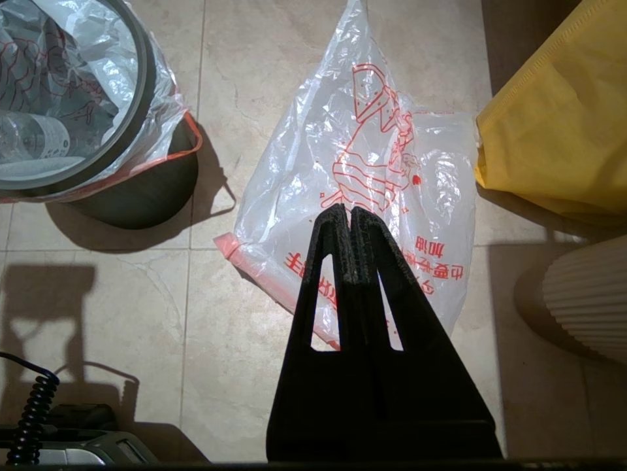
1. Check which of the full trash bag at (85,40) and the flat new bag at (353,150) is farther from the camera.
flat new bag
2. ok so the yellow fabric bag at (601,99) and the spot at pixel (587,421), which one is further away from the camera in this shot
spot at pixel (587,421)
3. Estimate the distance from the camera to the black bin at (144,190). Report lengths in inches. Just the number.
22.8
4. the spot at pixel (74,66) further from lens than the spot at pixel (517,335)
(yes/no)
No.
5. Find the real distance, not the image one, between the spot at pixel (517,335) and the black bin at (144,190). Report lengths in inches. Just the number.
23.7
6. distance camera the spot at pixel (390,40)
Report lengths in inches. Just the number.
29.2
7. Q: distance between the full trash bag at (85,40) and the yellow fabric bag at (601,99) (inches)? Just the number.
23.4
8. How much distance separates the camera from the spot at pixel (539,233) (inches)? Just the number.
26.7
